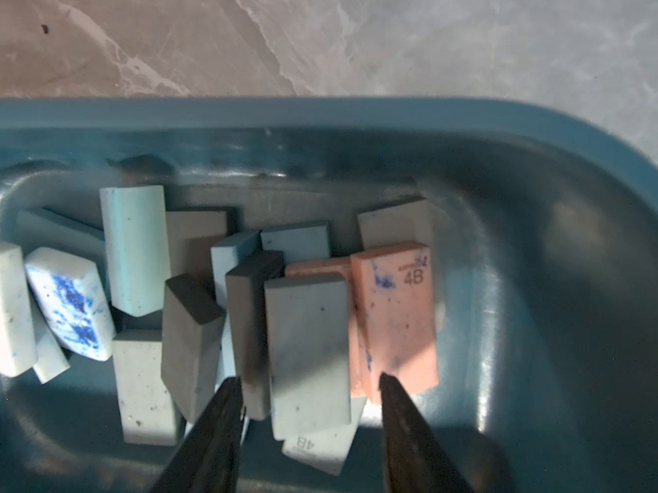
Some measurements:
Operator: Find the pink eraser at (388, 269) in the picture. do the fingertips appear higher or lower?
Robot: lower
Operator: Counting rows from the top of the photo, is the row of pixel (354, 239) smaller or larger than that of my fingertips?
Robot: smaller
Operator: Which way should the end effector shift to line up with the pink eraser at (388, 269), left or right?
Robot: right
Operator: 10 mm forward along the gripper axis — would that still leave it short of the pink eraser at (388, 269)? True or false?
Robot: true
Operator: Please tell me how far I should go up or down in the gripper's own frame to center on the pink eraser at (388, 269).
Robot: up 26 mm
